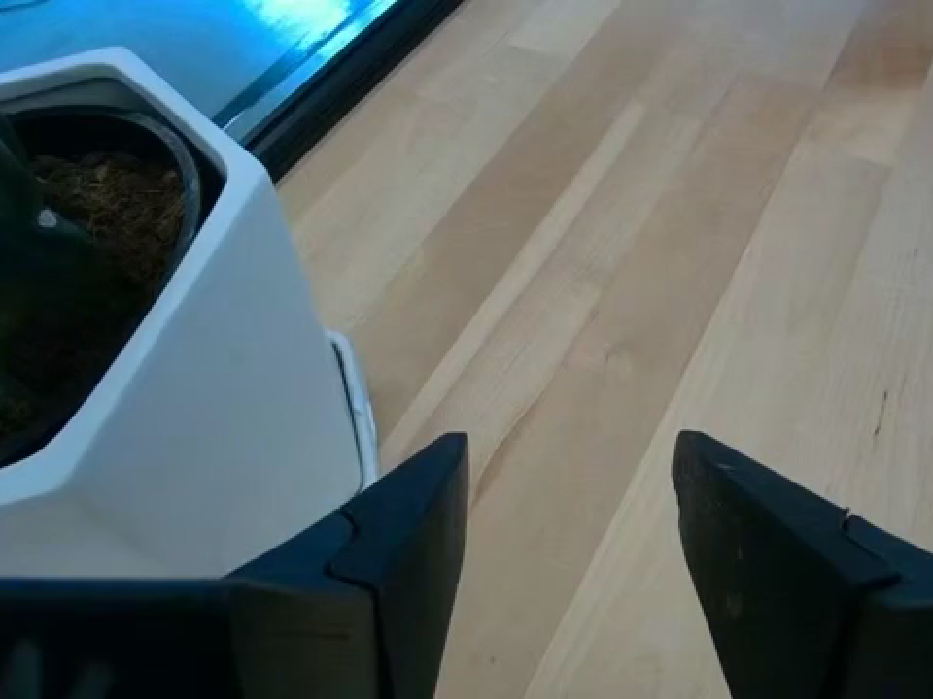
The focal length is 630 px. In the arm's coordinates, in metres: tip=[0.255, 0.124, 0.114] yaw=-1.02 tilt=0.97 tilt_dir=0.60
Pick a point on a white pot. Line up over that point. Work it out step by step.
White pot: at (201, 463)
Going straight down, the gripper lands at: (572, 626)
Offset right in the image ~ -0.082 m
Offset up in the image ~ 0.013 m
Image right, in the arm's axes = (cos(yaw), sin(yaw)) = (cos(-1.02), sin(-1.02)) = (0.523, -0.852)
Image up, in the arm's axes = (-sin(yaw), cos(yaw)) = (0.852, 0.523)
Move = offset right * image right + offset up * image up = -0.082 * (0.523, -0.852) + 0.013 * (0.852, 0.523) = (-0.032, 0.077) m
New position = tip + move = (0.255, 0.124) + (-0.032, 0.077) = (0.223, 0.201) m
Length of the move = sqrt((-0.032)**2 + 0.077**2) = 0.083 m
Lined up to begin with (within 0.02 m)? 0.083 >= 0.02, so no
